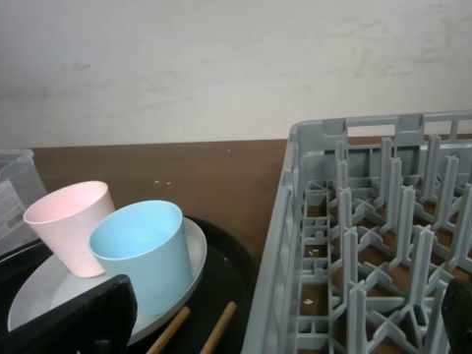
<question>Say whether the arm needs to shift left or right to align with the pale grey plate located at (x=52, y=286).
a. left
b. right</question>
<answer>a. left</answer>
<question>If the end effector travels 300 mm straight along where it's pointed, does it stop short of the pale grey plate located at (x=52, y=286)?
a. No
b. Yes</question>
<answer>a. No</answer>
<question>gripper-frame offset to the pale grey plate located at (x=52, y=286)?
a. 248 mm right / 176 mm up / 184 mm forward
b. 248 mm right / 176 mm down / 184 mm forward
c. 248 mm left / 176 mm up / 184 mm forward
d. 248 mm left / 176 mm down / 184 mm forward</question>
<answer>d. 248 mm left / 176 mm down / 184 mm forward</answer>
